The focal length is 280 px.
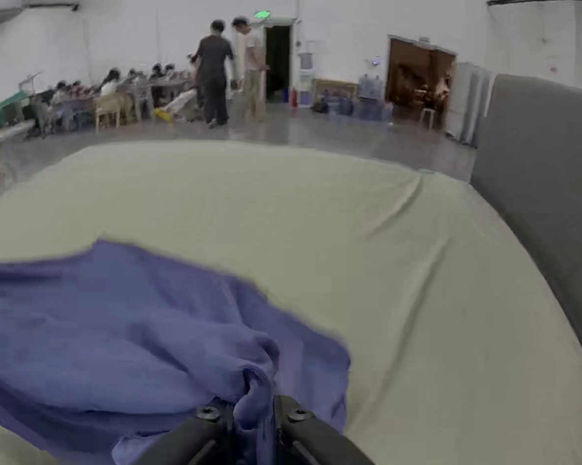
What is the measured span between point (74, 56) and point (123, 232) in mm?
9424

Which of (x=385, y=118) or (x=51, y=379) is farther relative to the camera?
(x=385, y=118)

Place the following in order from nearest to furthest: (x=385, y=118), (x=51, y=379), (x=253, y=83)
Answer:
1. (x=51, y=379)
2. (x=253, y=83)
3. (x=385, y=118)

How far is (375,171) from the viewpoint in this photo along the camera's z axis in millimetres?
995

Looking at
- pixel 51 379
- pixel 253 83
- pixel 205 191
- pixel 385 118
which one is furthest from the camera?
pixel 385 118

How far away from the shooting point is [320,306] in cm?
41.2

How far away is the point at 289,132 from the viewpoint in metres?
3.900

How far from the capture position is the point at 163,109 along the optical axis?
4225 millimetres

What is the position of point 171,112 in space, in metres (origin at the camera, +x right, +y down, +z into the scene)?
(-1.901, -2.085, 4.198)

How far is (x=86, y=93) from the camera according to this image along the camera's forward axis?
489.9 cm

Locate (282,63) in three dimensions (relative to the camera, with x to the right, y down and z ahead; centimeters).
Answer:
(-8.2, -414.7, 616.6)

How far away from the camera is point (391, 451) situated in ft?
0.759

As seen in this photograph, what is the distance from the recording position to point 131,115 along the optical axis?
4.692 metres

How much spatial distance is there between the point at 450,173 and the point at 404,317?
3459mm

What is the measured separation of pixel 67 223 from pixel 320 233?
0.640 m

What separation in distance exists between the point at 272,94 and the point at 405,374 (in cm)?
748.4

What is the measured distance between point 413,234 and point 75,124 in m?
6.807

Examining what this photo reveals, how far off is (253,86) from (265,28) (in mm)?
2875

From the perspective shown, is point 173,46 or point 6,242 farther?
point 173,46

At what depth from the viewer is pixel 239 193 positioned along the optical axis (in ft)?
2.416

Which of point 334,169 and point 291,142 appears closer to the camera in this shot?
point 334,169

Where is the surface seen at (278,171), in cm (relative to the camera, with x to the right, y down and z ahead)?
(-3.6, -20.0, 90.5)

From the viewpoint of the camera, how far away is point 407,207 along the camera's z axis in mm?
753
